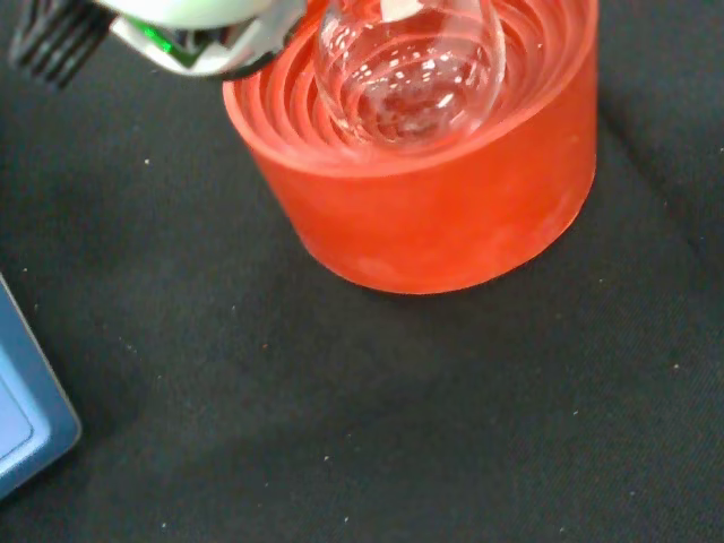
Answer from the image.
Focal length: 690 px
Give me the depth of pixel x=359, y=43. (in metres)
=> That's 0.171 m.
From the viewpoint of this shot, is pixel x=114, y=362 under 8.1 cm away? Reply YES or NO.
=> NO
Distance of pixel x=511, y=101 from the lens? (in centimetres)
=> Its depth is about 17.0 cm.
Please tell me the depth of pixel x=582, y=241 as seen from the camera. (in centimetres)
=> About 18.6 cm from the camera.
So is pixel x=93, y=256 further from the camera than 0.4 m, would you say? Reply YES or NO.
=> NO
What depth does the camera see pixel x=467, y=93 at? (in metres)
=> About 0.172 m.
